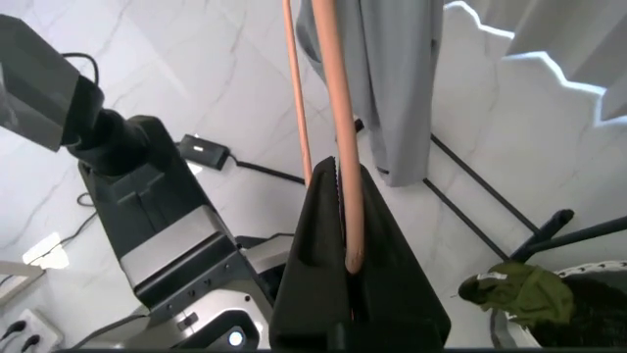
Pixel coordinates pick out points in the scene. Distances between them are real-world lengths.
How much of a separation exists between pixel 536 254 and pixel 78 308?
1.667 meters

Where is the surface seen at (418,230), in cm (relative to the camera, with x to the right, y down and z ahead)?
(37.9, 19.0, 112.4)

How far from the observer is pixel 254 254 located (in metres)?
0.933

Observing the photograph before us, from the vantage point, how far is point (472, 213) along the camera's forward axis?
1.109 metres

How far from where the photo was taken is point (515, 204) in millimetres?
1092

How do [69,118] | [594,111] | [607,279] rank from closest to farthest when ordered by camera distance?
[69,118] → [607,279] → [594,111]

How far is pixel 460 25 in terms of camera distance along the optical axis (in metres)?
1.394

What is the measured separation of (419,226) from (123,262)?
0.940m

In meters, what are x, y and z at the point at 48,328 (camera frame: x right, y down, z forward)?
(-0.996, 0.574, 1.185)

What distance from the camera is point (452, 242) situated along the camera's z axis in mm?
1089

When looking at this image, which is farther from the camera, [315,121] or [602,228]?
[315,121]

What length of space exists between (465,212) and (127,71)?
168.0cm

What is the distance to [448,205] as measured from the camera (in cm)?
113.1

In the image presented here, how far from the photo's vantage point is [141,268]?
0.452m

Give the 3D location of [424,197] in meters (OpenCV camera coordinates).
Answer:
(0.413, 0.074, 1.161)

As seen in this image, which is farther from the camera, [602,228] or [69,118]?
[602,228]

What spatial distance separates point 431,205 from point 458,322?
0.388 meters

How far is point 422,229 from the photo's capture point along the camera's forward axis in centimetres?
112.1

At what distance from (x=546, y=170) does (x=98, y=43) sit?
2.166m

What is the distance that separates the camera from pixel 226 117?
1439mm

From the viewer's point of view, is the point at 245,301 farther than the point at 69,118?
Yes

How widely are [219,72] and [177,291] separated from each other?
130.0 cm

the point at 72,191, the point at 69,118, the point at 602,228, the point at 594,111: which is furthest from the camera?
the point at 72,191
